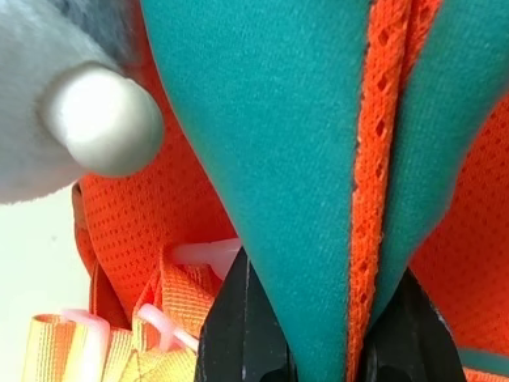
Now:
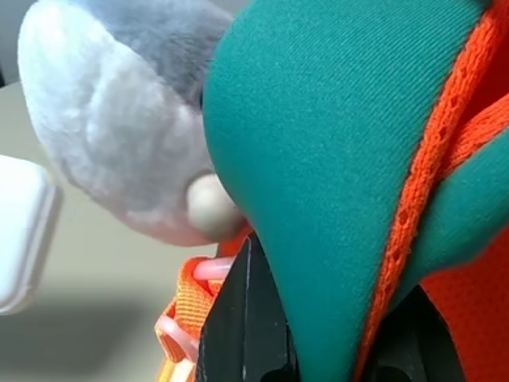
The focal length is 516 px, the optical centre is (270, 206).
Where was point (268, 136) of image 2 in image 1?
moved
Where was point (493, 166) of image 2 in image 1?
moved
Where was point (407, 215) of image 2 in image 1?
moved
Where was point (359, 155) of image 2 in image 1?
moved
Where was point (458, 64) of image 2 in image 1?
moved
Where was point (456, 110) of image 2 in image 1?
moved
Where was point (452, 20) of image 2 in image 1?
moved
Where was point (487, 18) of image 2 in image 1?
moved
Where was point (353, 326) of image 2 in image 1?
moved
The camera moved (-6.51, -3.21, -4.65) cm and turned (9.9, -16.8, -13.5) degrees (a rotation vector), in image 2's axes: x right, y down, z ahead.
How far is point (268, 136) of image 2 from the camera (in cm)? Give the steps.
Same point in image 1: it moved, so can't triangulate
Estimated depth ≈ 8.0 cm
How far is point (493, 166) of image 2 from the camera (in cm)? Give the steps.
Same point in image 1: it moved, so can't triangulate
Estimated depth ≈ 6.8 cm
